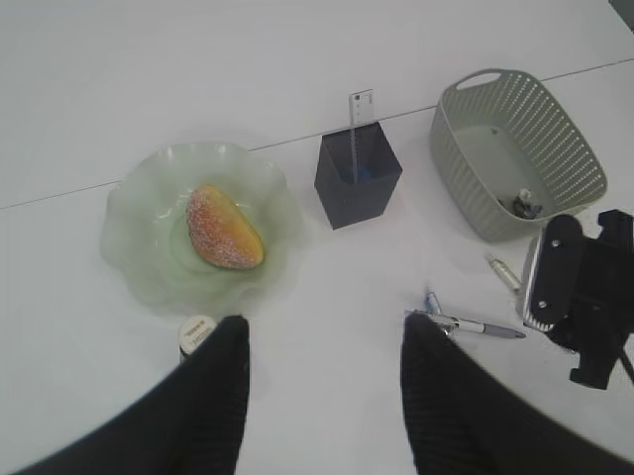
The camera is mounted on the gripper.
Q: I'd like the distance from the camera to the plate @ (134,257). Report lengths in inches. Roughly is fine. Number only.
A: 22
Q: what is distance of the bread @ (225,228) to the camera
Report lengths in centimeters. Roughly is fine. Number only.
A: 54
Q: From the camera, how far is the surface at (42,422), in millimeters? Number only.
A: 497
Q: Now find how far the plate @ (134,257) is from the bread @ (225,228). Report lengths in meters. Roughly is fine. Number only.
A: 0.11
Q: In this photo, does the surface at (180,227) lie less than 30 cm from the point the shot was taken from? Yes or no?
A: no
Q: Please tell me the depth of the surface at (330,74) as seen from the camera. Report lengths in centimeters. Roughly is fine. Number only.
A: 74
